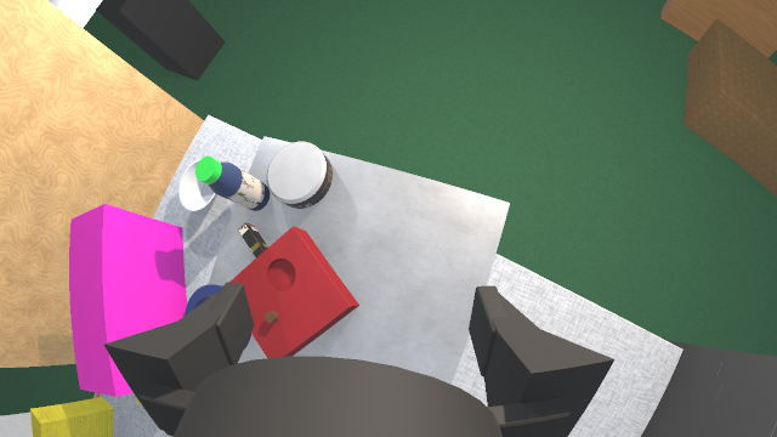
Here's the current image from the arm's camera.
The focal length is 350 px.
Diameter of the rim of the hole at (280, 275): 40 millimeters
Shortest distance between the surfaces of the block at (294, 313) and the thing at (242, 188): 70 millimeters
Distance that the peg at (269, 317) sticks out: 11 millimeters
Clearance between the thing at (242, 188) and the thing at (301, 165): 12 millimeters
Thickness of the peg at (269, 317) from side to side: 13 millimeters
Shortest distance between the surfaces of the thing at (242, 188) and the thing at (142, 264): 126 millimeters
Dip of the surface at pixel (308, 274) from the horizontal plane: 0°
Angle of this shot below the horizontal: 74°
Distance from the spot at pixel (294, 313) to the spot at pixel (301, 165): 183 millimeters
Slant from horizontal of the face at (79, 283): 0°
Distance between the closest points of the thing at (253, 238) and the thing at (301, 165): 54 millimeters
